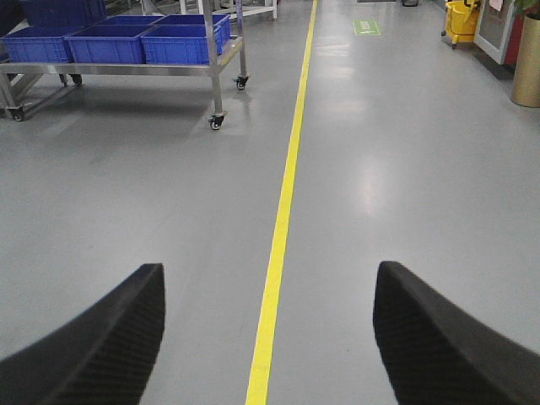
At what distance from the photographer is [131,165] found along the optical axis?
7.505 feet

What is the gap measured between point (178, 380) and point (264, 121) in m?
1.83

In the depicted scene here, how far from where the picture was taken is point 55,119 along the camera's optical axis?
2.86 metres

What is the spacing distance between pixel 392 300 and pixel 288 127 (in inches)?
100.77

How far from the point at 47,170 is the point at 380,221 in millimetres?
1764

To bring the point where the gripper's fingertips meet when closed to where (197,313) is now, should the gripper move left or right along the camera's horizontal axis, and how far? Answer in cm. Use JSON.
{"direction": "left", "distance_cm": 23.9}

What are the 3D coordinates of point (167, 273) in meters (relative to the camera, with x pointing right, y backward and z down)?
(-0.382, -1.580, 0.323)

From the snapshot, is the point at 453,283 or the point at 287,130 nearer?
the point at 453,283

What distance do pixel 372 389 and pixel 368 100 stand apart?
2184 millimetres

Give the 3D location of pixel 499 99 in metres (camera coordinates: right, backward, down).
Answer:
(1.594, -2.908, -0.613)

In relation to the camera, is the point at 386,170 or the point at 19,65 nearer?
the point at 386,170

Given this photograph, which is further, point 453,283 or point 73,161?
point 73,161

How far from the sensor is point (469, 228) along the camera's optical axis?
1.75m

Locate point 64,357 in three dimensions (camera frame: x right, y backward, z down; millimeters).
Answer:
(-35, -72, 29)

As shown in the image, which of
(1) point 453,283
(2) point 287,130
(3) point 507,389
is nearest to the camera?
(3) point 507,389

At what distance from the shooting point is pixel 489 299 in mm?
1426

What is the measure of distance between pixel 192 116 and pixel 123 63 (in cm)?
53.0

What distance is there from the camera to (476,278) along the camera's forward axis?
151.1 cm

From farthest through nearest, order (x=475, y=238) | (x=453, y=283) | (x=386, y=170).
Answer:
(x=386, y=170), (x=475, y=238), (x=453, y=283)

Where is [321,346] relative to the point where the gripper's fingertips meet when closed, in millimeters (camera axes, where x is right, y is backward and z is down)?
(164, -1171, 458)

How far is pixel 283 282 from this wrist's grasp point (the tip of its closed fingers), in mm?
1438

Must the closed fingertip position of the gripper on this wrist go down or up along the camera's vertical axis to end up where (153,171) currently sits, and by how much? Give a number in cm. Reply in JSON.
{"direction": "up", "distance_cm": 11.9}

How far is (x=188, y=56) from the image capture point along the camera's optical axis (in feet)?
8.21

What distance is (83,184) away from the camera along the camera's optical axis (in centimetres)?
214.5

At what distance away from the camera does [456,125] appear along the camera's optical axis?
2.58 m

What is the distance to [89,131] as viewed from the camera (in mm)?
2685

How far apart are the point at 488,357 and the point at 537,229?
77.62 inches
